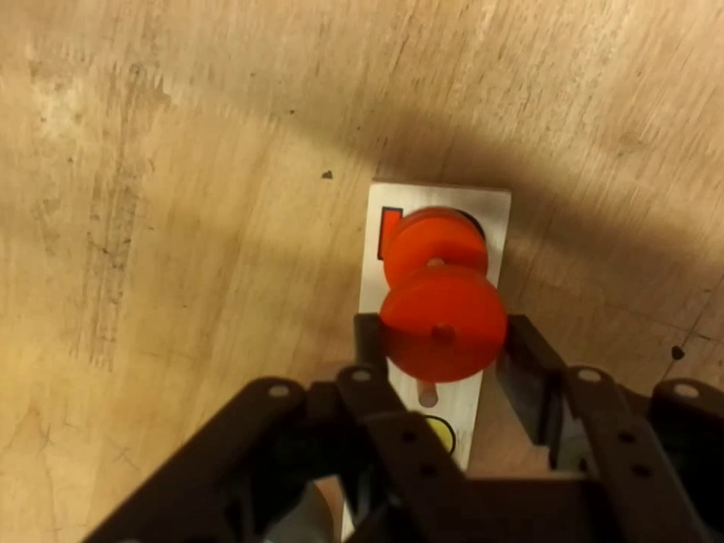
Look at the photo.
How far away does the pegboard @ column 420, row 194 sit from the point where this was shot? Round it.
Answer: approx. 9 inches
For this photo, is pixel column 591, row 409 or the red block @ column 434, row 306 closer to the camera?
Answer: pixel column 591, row 409
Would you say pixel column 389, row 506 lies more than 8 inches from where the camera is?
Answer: no
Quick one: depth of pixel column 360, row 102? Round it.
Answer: approx. 8 inches
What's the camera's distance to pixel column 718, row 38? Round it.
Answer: approx. 8 inches
